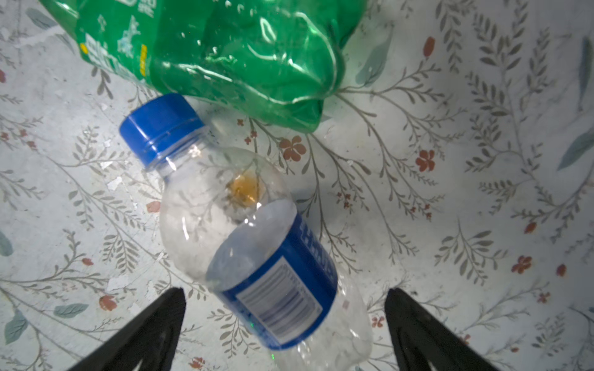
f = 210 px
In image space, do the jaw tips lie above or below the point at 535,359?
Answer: above
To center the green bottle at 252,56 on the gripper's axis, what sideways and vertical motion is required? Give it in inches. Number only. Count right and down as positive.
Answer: [-0.4, -3.6]
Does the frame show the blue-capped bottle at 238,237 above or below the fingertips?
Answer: above
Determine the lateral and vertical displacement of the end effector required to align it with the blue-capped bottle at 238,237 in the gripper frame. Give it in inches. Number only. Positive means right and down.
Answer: [-0.7, -1.3]
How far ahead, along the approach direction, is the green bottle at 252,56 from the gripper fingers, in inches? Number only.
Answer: 0.9
